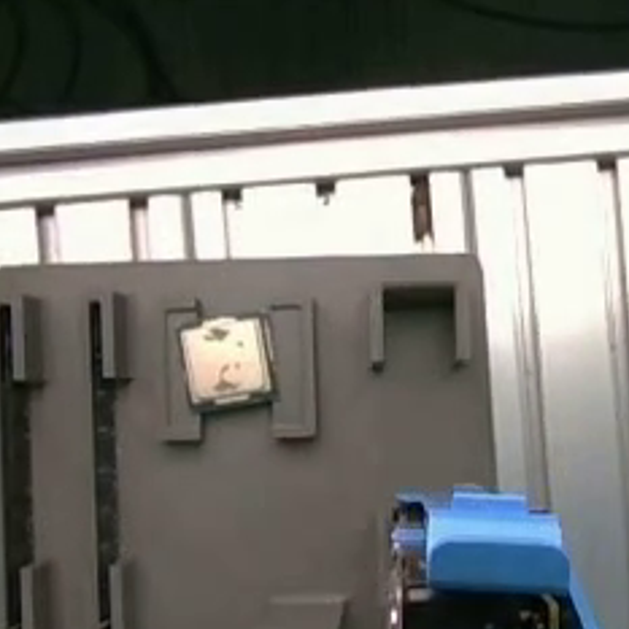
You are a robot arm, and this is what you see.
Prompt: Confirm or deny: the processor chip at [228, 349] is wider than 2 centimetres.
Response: yes

